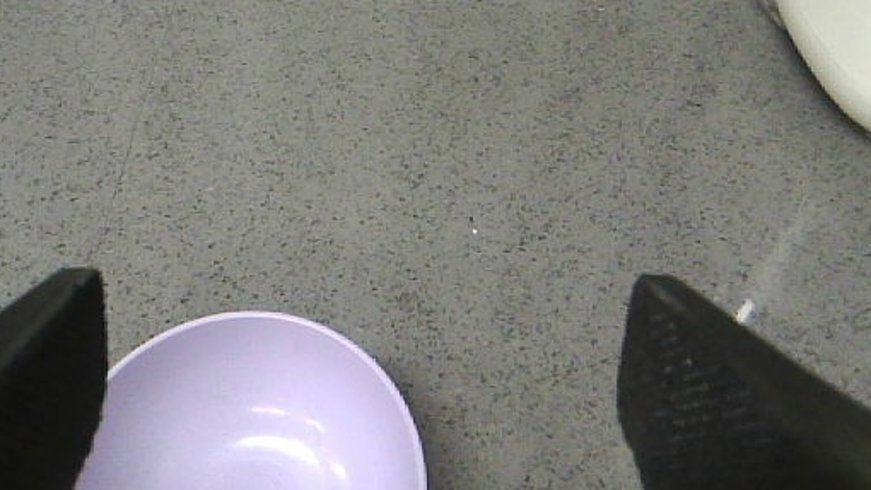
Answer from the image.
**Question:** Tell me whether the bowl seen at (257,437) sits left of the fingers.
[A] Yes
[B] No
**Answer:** [A]

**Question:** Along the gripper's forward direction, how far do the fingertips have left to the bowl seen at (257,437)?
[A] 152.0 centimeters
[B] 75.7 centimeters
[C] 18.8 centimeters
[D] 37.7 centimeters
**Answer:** [C]

